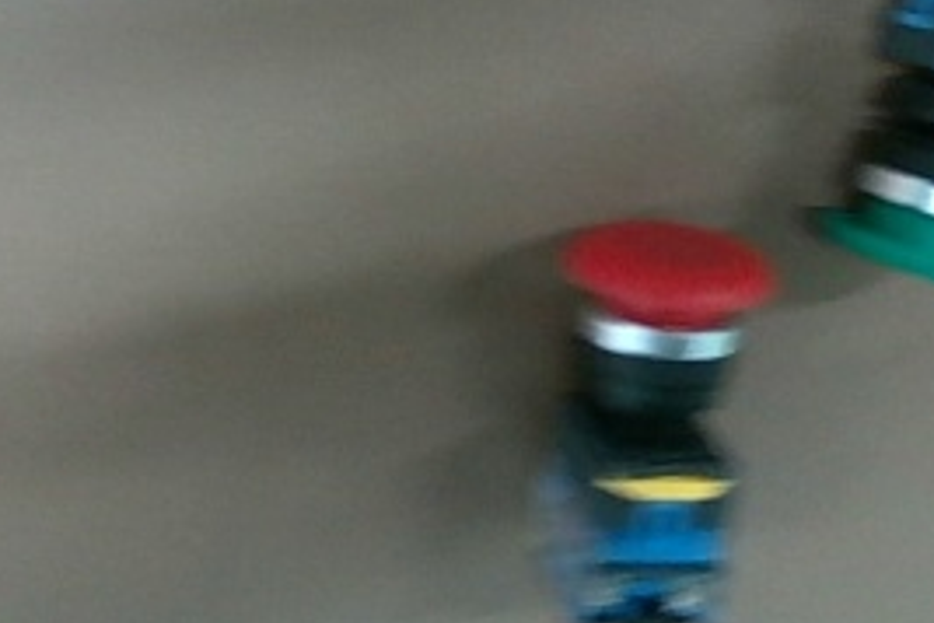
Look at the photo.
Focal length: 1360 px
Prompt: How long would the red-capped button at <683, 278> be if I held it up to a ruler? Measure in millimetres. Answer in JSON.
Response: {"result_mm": 39}

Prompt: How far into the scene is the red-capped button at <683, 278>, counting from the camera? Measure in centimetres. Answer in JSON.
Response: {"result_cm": 25.5}

